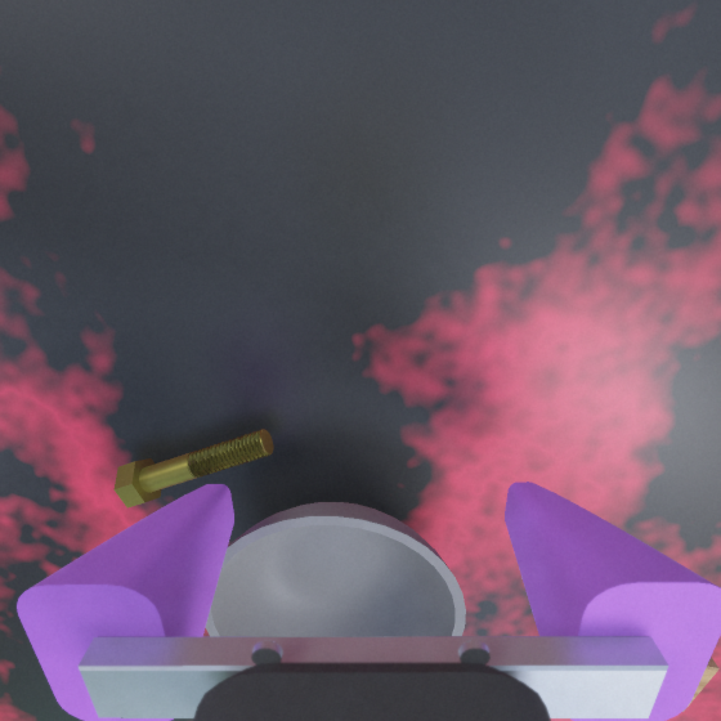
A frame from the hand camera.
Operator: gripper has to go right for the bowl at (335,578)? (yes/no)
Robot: no
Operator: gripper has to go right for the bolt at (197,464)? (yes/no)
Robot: no
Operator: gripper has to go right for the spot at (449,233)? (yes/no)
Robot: yes
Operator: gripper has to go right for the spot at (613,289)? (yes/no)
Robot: yes
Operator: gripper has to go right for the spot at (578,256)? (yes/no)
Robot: yes
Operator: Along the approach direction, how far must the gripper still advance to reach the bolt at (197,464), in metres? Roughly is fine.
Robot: 0.01
